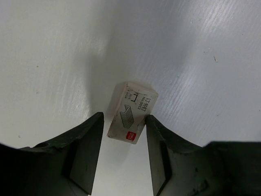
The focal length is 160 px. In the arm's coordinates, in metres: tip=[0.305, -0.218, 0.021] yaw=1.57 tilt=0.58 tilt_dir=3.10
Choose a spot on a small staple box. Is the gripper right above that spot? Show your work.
Small staple box: at (132, 112)
Where the gripper would land: (124, 117)
Error right in the image ≈ 0.008 m
Error up in the image ≈ 0.007 m
Image right, in the arm's axes = (cos(yaw), sin(yaw)) = (cos(1.57), sin(1.57)) = (0.001, 1.000)
Image up, in the arm's axes = (-sin(yaw), cos(yaw)) = (-1.000, 0.001)
Move = error right * image right + error up * image up = 0.008 * (0.001, 1.000) + 0.007 * (-1.000, 0.001) = (-0.007, 0.008) m
Target = tip + move = (0.305, -0.218) + (-0.007, 0.008) = (0.298, -0.210) m
Length of the move = sqrt((-0.007)^2 + 0.008^2) = 0.011 m
Lined up (within 0.02 m)? 0.011 < 0.02, so yes
